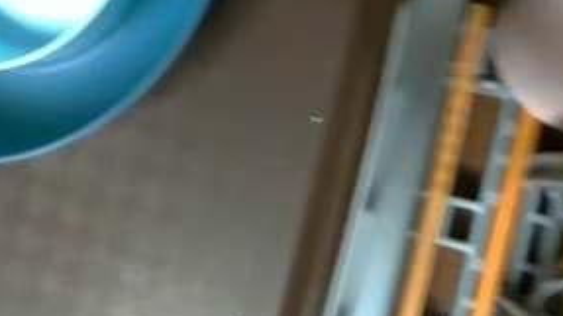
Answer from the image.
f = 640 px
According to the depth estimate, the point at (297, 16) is 27 cm from the camera.
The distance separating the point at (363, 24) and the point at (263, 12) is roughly 4 cm.
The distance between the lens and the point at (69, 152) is 28 cm.
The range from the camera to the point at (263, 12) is 27 cm.
